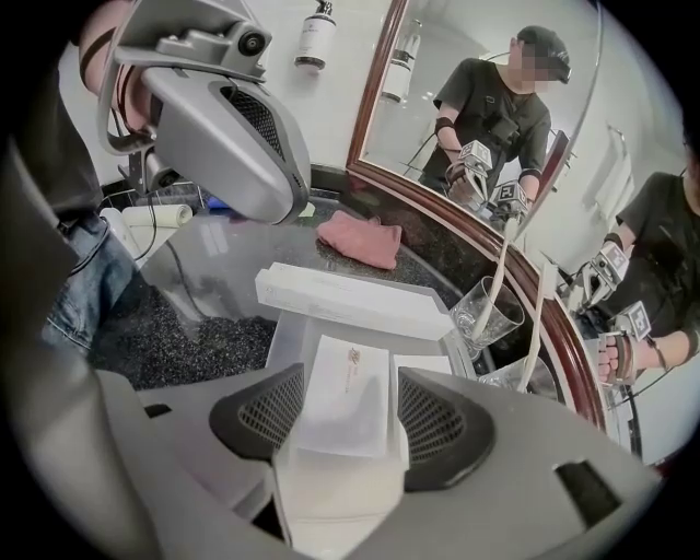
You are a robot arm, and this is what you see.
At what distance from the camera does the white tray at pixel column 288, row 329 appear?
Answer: About 5.2 in
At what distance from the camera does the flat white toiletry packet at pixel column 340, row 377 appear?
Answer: About 4.5 in
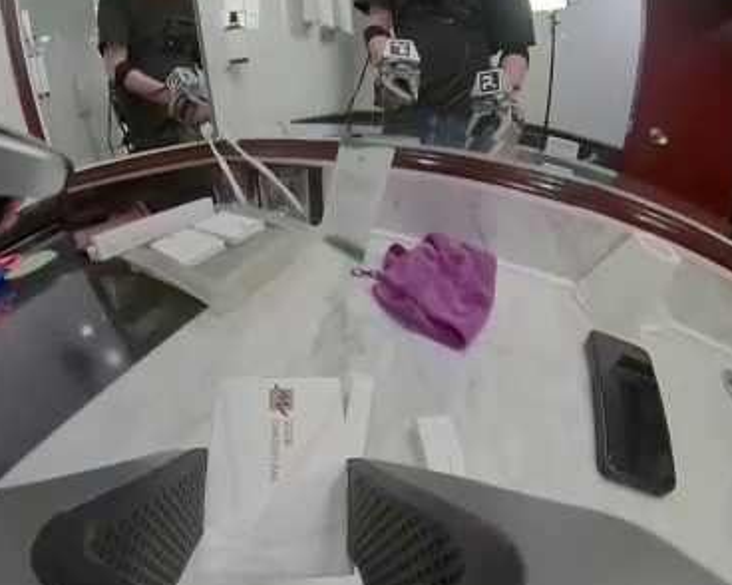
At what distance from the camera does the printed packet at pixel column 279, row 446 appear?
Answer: About 4.0 in
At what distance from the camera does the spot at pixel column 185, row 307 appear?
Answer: About 11.7 in
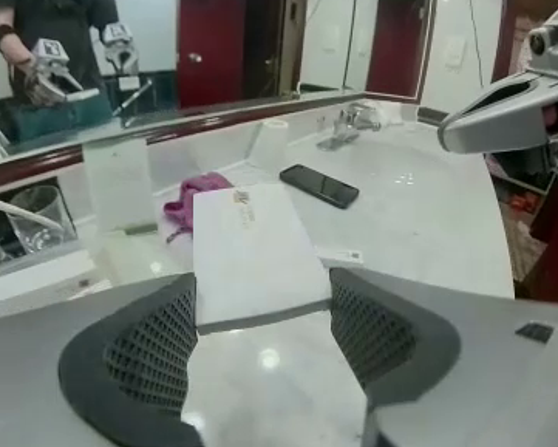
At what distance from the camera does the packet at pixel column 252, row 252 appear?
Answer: About 5.0 in
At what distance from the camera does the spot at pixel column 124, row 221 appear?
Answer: About 12.3 in
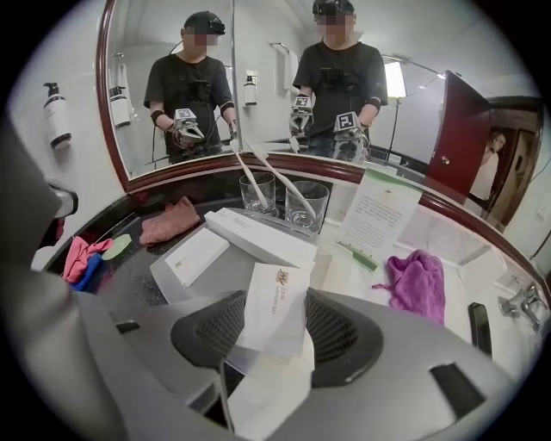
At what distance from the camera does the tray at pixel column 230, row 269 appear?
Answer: About 6.2 in
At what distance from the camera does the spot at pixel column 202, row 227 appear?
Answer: About 9.0 in
